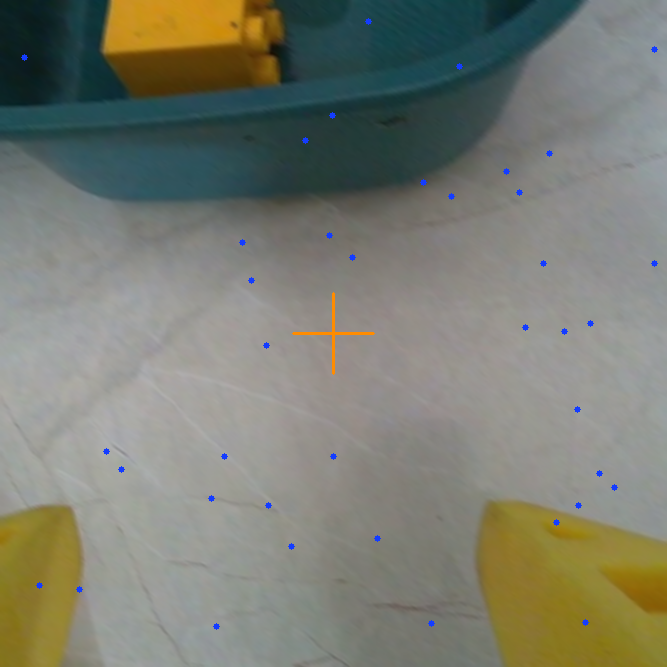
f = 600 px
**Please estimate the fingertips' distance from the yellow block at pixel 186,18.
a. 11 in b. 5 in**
b.

